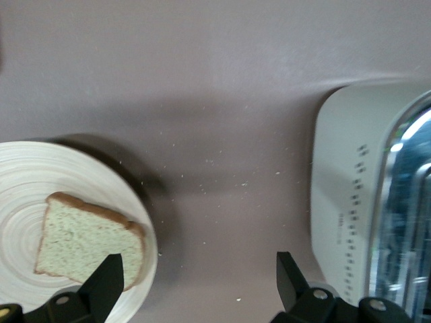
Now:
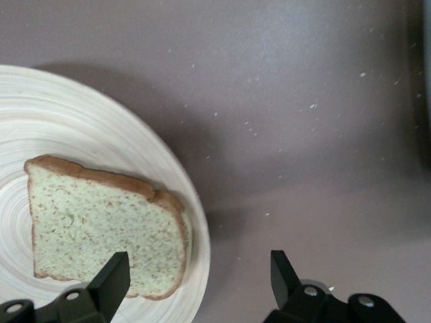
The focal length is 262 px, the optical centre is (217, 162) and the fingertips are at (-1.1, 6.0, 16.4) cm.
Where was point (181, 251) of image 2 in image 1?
[141, 260]
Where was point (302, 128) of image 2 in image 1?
[235, 196]
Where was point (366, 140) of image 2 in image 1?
[274, 212]
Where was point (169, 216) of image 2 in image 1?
[137, 238]
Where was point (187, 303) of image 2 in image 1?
[138, 294]
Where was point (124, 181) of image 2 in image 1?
[111, 214]
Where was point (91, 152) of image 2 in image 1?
[89, 193]
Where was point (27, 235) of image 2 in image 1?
[30, 243]
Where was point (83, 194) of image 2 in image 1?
[83, 220]
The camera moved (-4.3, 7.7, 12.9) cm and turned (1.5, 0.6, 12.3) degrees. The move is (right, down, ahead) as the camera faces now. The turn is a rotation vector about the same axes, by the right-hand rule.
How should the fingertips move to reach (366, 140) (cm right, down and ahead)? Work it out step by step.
Same point in image 1: (274, 212)
Lens distortion: small
Corrected for the turn = (274, 212) rotated by (-1.5, -0.6, -12.3) degrees = (282, 206)
Parallax in x = 282 - 366 = -84 px
Pixels from centre = 282 - 217 = 65 px
Depth = (focal length * move right - pixels from centre * move ahead) / parallax = (262 * (-4.3) - 65 * 12.9) / (-84) = (-1126.6 - 838.5) / (-84) = -1965.1 / (-84) = 23.4 cm
Right of the camera = (x - centre x) * depth / focal length = (366 - 217) * 23.4 / 262 = 13.3 cm
Down from the camera = (y - centre y) * depth / focal length = (140 - 162) * 23.4 / 262 = -2.0 cm
From the fingertips = (right, down, depth) - fingertips = (13.3, -2.0, 23.4) - (-1.1, 6.0, 16.4) = (14.4, -8.0, 7.0) cm
Between the fingers? no
